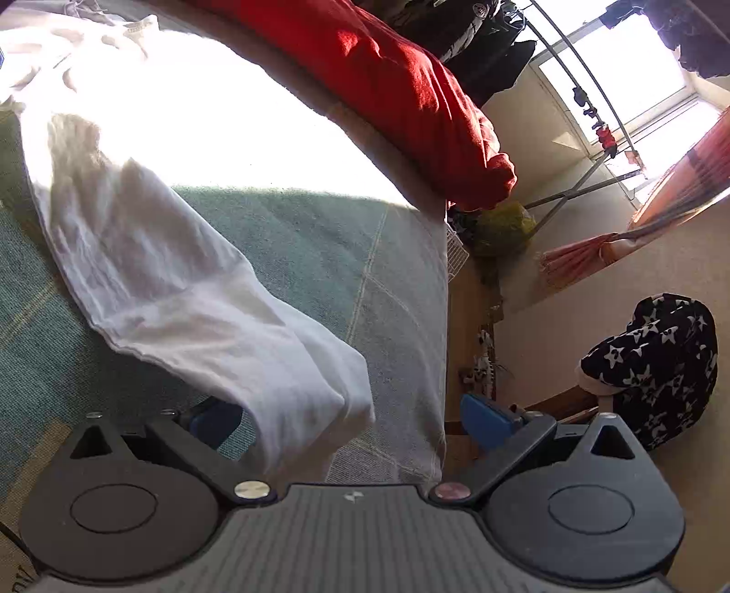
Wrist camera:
3D distance between the drying rack near (598, 122) and the sleeve near (183, 283): 2379 mm
nearer item, the point at (614, 132) vs the point at (453, 257): The point at (453, 257)
distance camera to the drying rack near (598, 122): 1460 mm
camera proximity the point at (429, 78) vs the sleeve near (183, 283): The sleeve near (183, 283)
the point at (584, 225) / the point at (214, 274) distance: 1953 mm
viewer distance to the point at (584, 225): 1524 mm
